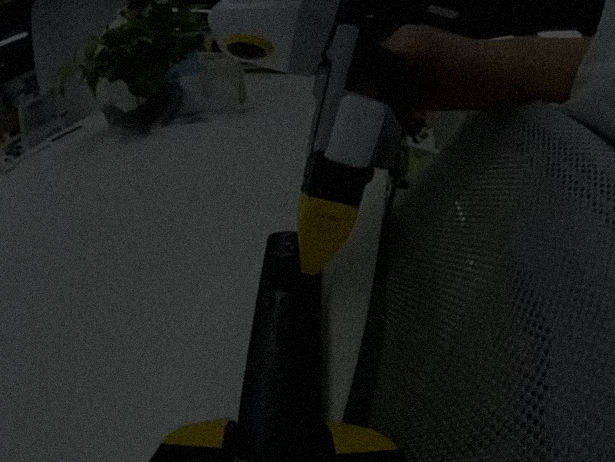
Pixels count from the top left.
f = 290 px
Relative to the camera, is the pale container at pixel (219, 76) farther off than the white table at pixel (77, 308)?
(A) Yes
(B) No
A
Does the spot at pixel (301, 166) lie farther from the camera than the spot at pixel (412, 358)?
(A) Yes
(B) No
A
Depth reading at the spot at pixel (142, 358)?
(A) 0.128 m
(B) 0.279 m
A
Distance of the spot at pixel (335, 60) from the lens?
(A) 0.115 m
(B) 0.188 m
A
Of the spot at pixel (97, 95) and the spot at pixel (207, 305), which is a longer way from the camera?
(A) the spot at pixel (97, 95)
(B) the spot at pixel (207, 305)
A
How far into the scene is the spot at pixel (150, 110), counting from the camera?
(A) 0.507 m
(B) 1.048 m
A
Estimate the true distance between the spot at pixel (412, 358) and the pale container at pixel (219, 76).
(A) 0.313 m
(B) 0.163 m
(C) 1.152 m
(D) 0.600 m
D
